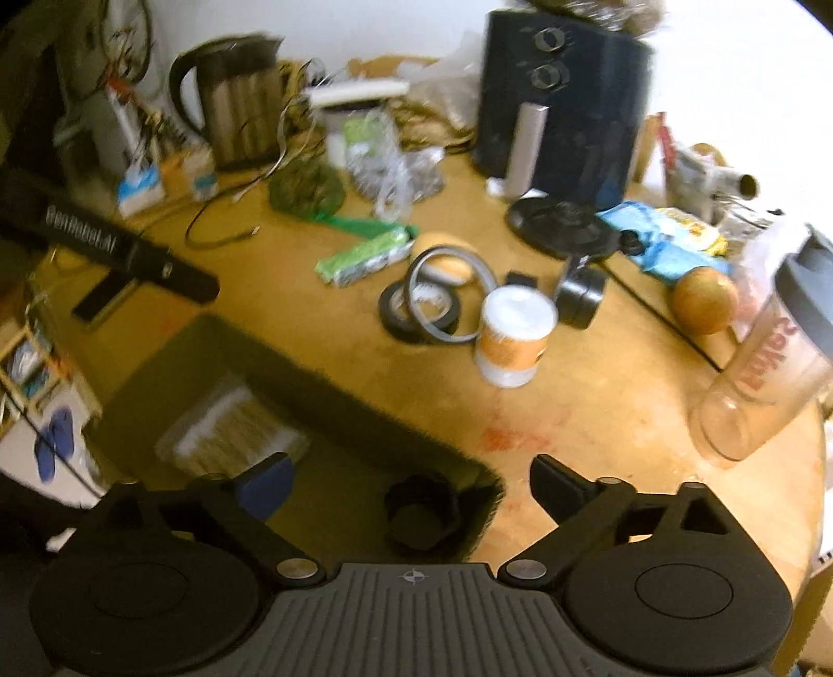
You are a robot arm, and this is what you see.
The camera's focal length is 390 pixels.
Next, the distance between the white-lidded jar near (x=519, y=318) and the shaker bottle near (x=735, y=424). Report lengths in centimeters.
20.0
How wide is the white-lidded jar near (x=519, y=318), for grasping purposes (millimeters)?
51
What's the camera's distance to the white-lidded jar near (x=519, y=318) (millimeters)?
273
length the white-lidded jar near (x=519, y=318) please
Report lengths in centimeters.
8.0
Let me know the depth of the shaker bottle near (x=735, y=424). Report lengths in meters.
0.231
